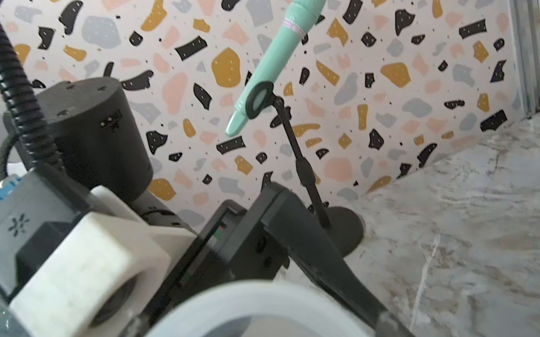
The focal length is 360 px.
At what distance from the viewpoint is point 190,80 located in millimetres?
634

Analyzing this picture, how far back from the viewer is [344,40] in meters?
0.641

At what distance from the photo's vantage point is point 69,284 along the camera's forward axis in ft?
0.321

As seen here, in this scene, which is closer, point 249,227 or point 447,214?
point 249,227

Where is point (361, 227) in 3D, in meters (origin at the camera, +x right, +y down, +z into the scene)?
(0.154, 0.088, 0.620)

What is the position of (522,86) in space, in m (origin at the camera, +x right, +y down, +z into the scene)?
(0.502, -0.155, 0.710)

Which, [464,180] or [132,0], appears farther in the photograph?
[464,180]

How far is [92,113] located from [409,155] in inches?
27.15

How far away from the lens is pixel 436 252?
53.2 centimetres

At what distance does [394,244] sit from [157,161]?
1.443 ft

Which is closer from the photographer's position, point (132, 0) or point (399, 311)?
point (399, 311)

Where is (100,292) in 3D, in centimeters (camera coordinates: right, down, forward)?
(-4.4, 2.9, 9.6)

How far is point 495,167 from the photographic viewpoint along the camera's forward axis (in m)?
0.614

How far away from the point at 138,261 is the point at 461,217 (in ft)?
1.860

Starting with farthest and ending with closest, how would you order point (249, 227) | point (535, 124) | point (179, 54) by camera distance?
1. point (535, 124)
2. point (179, 54)
3. point (249, 227)

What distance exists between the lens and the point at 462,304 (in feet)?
1.508

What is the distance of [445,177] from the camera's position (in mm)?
645

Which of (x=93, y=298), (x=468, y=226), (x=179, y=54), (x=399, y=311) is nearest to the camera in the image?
(x=93, y=298)

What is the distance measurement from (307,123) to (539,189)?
0.376 meters

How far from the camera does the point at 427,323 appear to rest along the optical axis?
460mm

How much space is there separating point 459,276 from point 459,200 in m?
0.141

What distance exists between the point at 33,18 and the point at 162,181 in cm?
33.5

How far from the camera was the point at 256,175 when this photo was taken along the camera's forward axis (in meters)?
0.724
